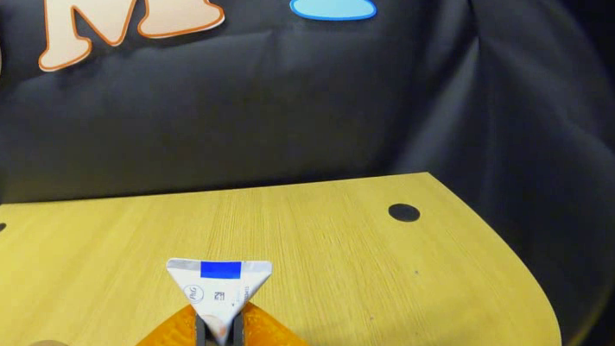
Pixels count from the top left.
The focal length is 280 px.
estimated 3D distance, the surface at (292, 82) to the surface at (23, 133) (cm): 56
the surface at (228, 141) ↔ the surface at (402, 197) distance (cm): 33
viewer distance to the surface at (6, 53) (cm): 25
